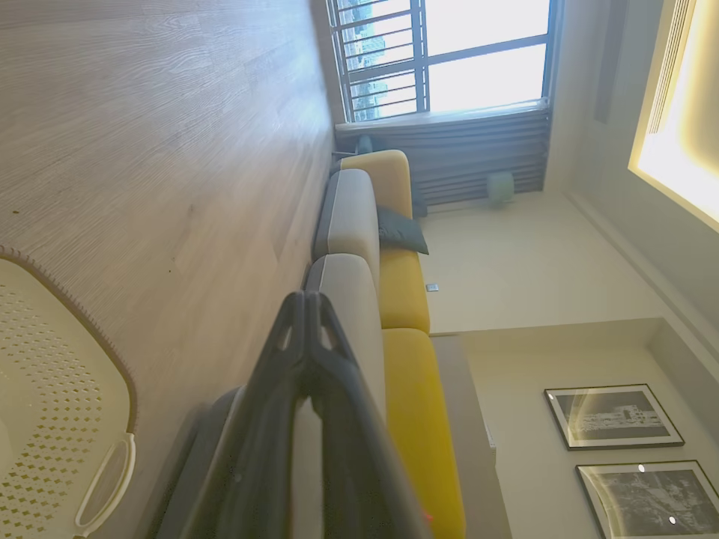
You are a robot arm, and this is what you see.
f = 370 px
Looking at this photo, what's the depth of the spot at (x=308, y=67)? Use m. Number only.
2.692

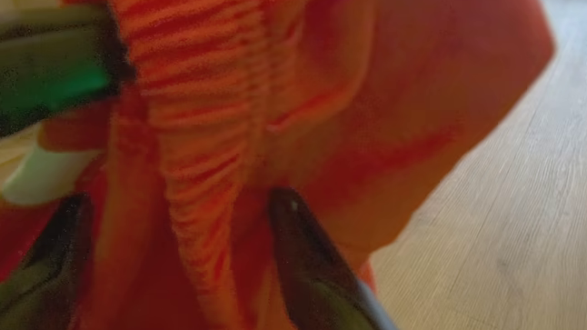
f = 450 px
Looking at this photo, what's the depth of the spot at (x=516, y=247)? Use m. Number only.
0.983

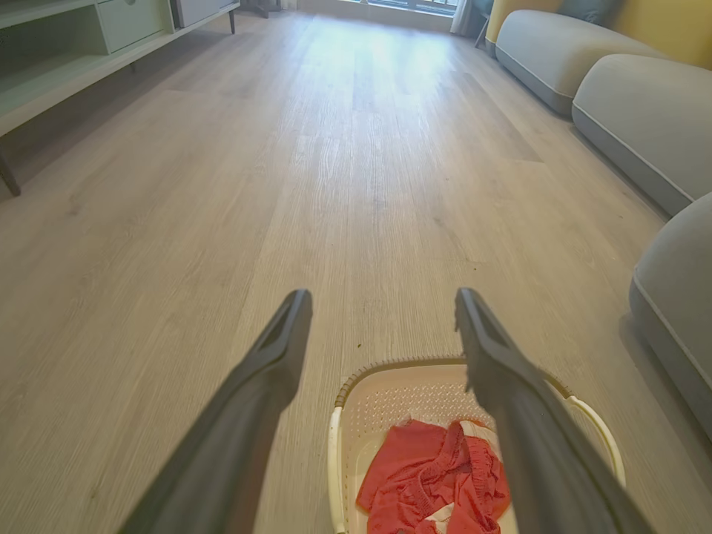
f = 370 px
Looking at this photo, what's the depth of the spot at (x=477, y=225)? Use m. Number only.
0.965

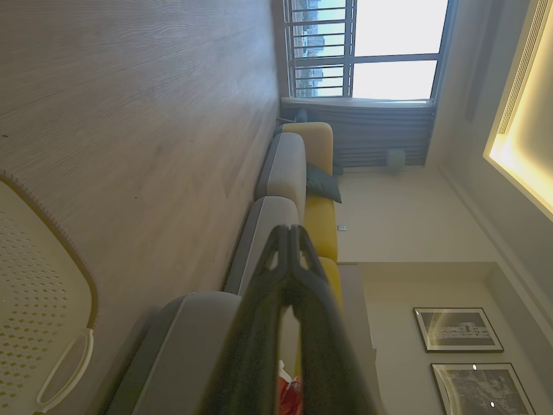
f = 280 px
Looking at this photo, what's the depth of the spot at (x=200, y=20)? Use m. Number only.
1.237

